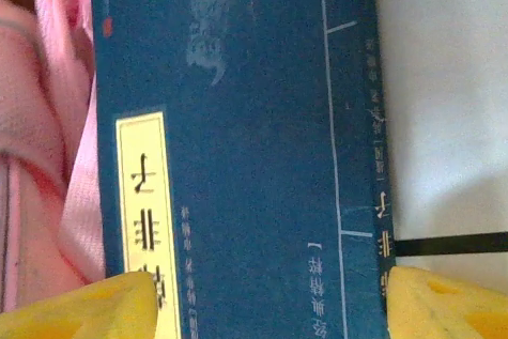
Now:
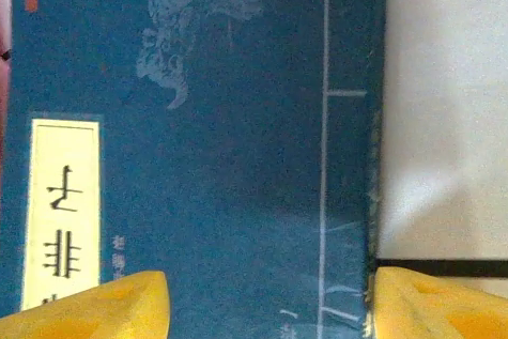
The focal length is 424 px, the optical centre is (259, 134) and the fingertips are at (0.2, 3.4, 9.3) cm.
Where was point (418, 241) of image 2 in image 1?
[444, 220]
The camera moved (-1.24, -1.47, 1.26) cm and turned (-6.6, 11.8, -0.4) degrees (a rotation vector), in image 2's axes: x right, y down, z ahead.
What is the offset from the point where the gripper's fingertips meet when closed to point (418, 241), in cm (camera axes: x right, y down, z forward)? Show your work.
Same point in image 1: (444, 220)
Lens distortion: small
With the camera's turn undone = (444, 220) rotated by (6.6, -11.8, 0.4) degrees = (345, 167)
Disparity in y = 167 - 241 = -74 px
Pixels from centre = 167 - 134 = 33 px
Depth = (focal length · move down - pixels from centre · move ahead) / disparity = (424 · (-1.47) - 33 · 1.26) / (-74) = (-623.28 - 41.58) / (-74) = -664.86 / (-74) = 9.0 cm
Right of the camera = (x - centre x) · depth / focal length = (418 - 259) · 9.0 / 424 = 3.4 cm
Down from the camera = (y - centre y) · depth / focal length = (241 - 134) · 9.0 / 424 = 2.3 cm
From the fingertips = (right, down, depth) - fingertips = (3.4, 2.3, 9.0) - (0.2, 3.4, 9.3) = (3.2, -1.1, -0.3) cm
If I closed now, would that point be between the fingertips? maybe
